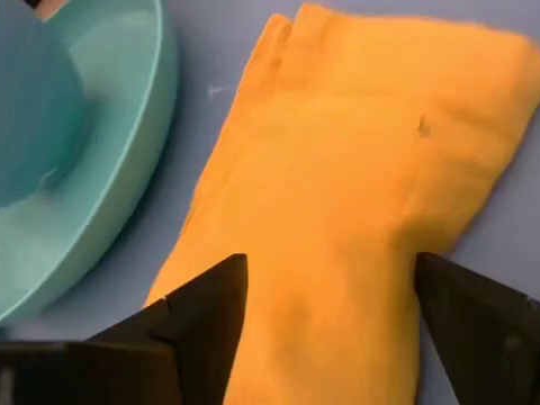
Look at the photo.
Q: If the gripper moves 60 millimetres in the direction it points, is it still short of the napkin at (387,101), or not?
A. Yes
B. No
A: B. No
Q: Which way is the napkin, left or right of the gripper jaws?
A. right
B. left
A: A. right
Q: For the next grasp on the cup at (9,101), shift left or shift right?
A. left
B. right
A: A. left
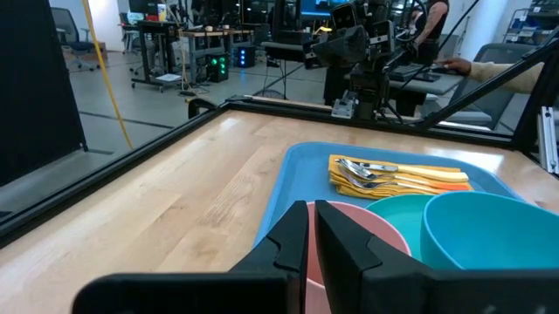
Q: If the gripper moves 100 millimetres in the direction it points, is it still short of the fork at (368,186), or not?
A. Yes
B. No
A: A. Yes
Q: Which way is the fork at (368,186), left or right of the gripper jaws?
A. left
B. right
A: B. right
